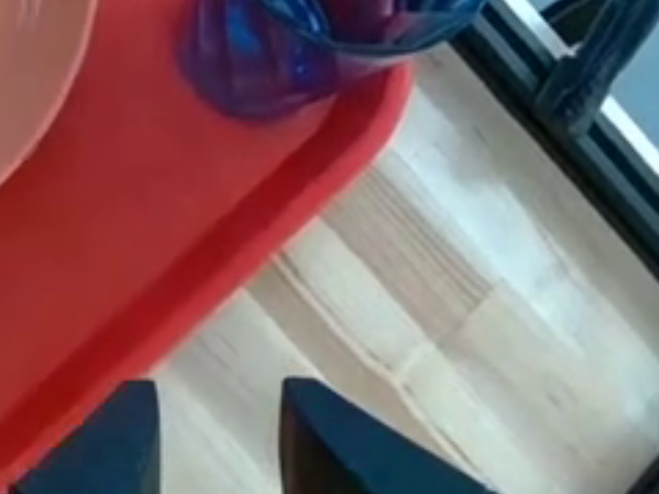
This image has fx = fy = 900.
**Question:** For this image, determine the depth of pixel column 95, row 343. Use inches.
**Answer:** 12.9

**Question:** So how far away from us is pixel column 536, row 310 in this picture in inches?
**Answer:** 15.9

**Question:** Report the depth value at pixel column 481, row 302. Use inches.
**Answer:** 15.6

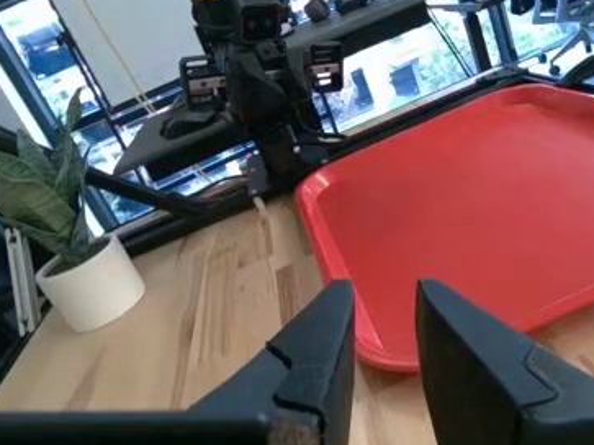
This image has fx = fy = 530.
**Question:** For this image, determine the depth of pixel column 162, row 277. Use inches.
**Answer:** 26.5

**Question:** So how far away from us is pixel column 409, row 2 in this picture in inches?
**Answer:** 44.8

**Question:** Report the depth value at pixel column 51, row 283. Use inches.
**Answer:** 23.4

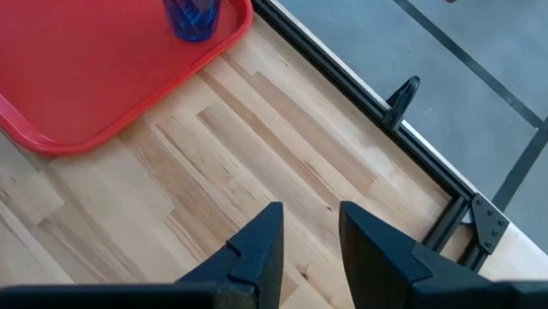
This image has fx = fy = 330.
**Question:** For this image, determine the depth of pixel column 431, row 166. Use inches.
**Answer:** 18.2

**Question:** So how far away from us is pixel column 11, row 37 in this picture in inches?
**Answer:** 16.8

**Question:** Report the depth value at pixel column 164, row 243. Use inches.
**Answer:** 15.0

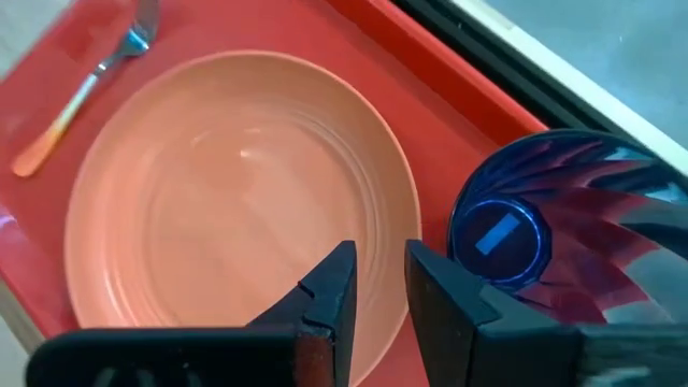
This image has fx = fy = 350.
**Question:** For this image, determine the depth of pixel column 204, row 243. Use inches.
**Answer:** 10.5

**Question:** So how far away from us is pixel column 305, row 306 in this picture in inches?
**Answer:** 2.5

**Question:** Report the depth value at pixel column 224, row 256. Use inches.
**Answer:** 10.4

